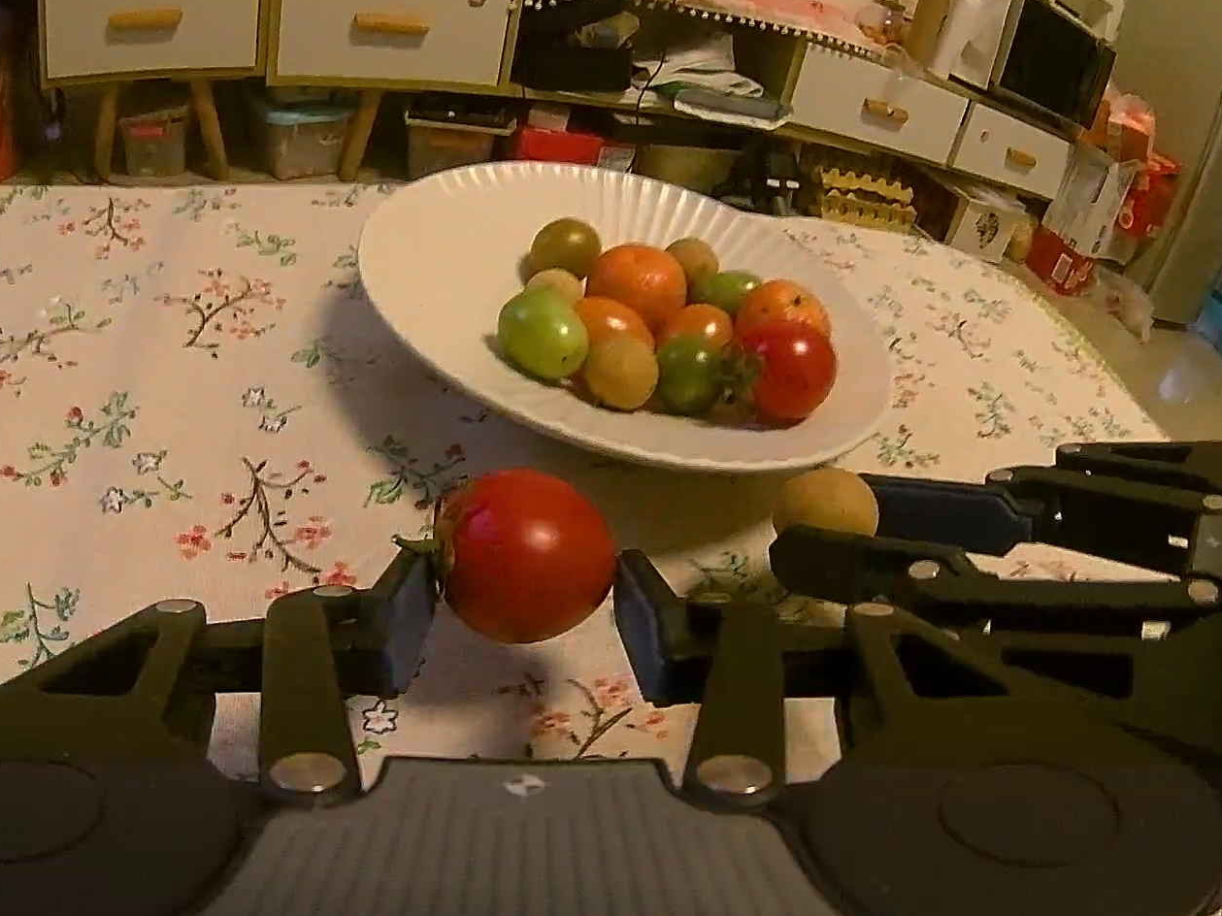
The physical width of the red tomato comes out to 1.4 inches.
Measured from the camera, the red tomato is 5.4 inches away.
The cream tablecloth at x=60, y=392 and the red tomato at x=532, y=556 are 7.5 inches apart.
From the viewpoint of this photo, the cream tablecloth is 8.7 inches away.
